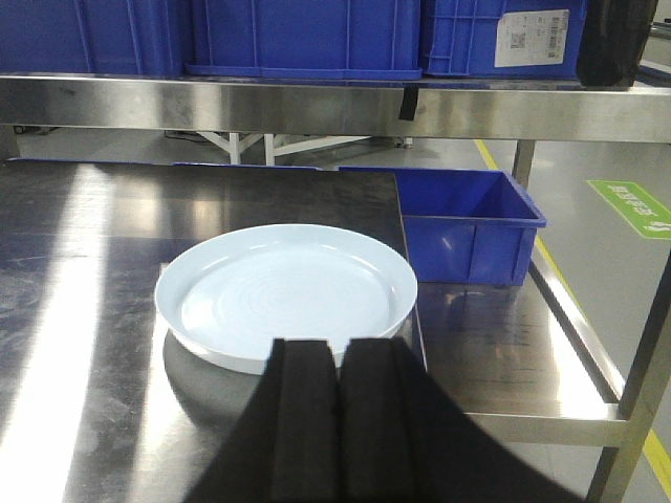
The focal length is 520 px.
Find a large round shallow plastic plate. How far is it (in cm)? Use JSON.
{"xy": [250, 287], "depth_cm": 39.5}
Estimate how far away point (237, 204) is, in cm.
54.9
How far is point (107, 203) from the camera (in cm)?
54.4
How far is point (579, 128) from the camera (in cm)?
60.8
